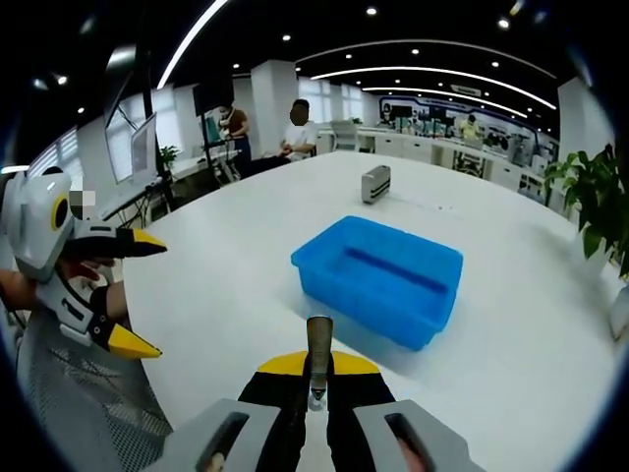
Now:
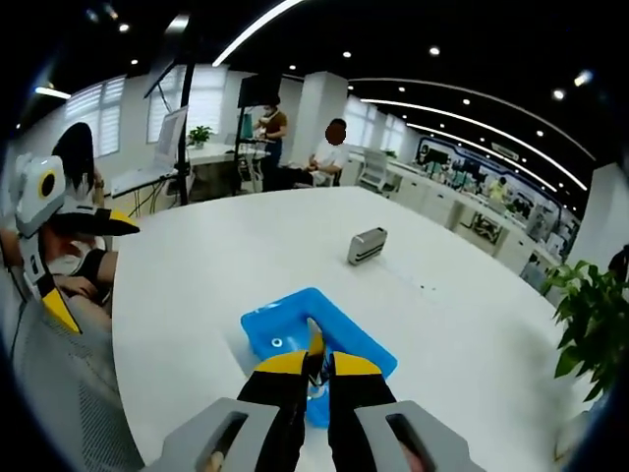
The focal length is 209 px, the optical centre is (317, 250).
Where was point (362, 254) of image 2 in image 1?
[375, 190]
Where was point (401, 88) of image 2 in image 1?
[348, 56]
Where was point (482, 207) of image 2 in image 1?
[459, 147]
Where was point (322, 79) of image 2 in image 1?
[269, 68]
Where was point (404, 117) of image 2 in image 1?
[358, 83]
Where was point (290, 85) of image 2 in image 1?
[238, 83]
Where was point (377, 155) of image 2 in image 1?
[345, 125]
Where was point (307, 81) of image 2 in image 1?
[253, 74]
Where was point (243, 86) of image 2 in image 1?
[195, 94]
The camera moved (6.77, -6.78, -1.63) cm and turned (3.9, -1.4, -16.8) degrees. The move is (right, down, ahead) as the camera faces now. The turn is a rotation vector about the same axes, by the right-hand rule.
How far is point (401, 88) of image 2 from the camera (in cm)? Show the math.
Same point in image 1: (348, 56)
Lens distortion: too large to triangulate
Depth ≈ 295.9 cm
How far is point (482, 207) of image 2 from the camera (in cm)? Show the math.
Same point in image 1: (459, 147)
Lens distortion: too large to triangulate
Depth ≈ 191.4 cm
